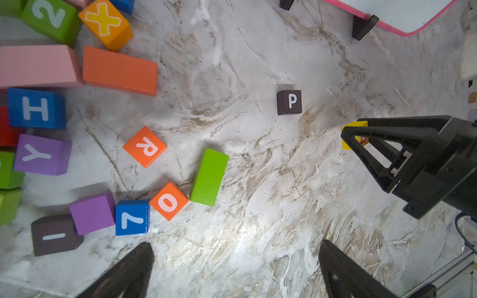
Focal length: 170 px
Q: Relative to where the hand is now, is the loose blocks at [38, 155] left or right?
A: left
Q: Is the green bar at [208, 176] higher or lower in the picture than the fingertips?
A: higher
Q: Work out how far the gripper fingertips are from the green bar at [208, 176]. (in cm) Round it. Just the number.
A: 11
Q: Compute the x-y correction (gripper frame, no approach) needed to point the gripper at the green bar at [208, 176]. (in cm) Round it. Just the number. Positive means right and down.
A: (-3, 2)
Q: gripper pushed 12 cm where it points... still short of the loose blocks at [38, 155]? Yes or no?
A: no
